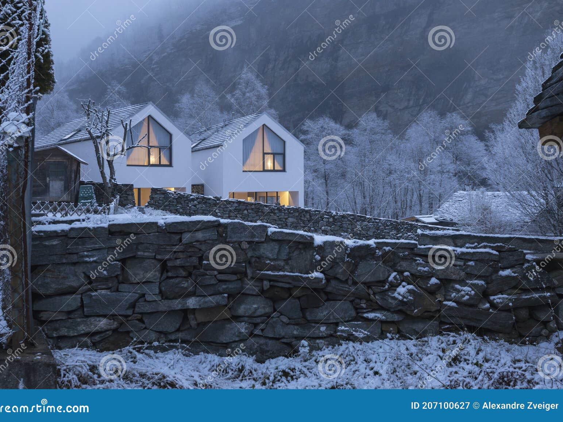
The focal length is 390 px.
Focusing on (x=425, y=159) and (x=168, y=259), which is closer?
(x=168, y=259)

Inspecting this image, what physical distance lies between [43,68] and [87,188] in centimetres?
1052

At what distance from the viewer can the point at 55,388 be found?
3.52 meters

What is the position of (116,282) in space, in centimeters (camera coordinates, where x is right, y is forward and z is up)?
(-212, 497, -91)

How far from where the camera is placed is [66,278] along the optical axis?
4.70m

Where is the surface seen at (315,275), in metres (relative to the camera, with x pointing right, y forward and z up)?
(0.48, 5.53, -0.91)

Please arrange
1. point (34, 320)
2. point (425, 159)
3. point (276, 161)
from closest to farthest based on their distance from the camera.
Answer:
point (34, 320) → point (276, 161) → point (425, 159)

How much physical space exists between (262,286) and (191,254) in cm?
109

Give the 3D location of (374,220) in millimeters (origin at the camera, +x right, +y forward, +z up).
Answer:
(3907, 16435, -397)

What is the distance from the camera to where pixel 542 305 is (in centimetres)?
592

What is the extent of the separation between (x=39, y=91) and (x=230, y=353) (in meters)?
4.78

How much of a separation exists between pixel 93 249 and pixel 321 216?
12054 millimetres

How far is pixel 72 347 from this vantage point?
471 cm

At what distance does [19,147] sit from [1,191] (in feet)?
2.41

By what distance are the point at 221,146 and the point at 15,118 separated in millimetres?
16883

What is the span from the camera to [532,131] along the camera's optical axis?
1544 cm

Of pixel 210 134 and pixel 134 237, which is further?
pixel 210 134

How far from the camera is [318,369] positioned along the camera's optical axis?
5.11 metres

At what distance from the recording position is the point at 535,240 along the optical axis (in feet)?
20.7

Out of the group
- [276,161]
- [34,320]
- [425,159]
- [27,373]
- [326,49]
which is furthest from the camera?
[326,49]

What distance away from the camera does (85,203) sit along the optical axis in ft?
48.3

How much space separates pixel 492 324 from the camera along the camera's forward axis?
570 cm
